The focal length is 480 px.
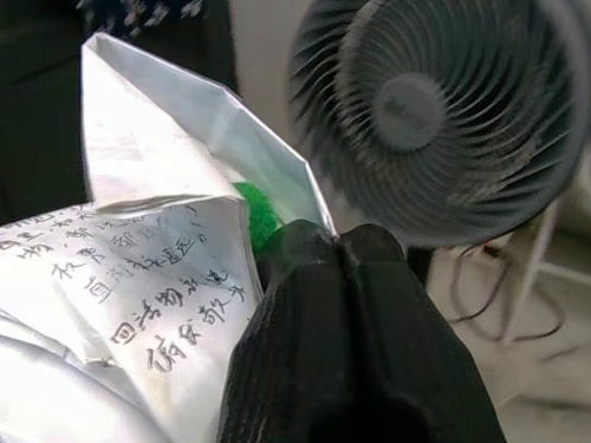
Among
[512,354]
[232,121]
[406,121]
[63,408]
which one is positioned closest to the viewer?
[63,408]

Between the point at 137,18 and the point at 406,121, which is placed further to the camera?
the point at 137,18

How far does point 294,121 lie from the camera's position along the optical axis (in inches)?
18.87

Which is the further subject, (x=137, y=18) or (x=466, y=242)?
(x=137, y=18)

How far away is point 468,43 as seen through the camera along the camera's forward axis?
363 mm

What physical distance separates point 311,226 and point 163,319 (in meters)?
0.034

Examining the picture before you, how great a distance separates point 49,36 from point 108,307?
104.8cm

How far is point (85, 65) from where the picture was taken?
0.321 ft

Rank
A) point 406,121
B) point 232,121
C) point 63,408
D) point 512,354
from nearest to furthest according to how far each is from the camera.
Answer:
1. point 63,408
2. point 232,121
3. point 406,121
4. point 512,354

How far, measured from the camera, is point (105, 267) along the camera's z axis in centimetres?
9.8

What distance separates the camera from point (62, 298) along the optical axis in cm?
9.2

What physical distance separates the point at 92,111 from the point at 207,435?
2.59 inches

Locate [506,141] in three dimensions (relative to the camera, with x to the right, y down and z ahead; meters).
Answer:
(0.164, -0.062, 0.372)

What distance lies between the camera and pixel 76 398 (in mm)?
86

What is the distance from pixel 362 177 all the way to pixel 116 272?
386mm

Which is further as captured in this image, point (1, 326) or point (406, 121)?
point (406, 121)

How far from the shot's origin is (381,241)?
8.8 centimetres

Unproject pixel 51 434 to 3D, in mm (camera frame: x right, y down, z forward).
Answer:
(-43, 37, 83)

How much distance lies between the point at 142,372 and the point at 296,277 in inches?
1.44

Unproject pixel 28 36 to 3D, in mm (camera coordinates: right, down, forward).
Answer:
(-516, -359, 920)

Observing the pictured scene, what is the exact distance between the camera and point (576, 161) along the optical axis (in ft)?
1.138

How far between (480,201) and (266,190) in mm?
331

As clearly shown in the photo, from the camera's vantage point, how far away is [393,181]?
0.446 metres
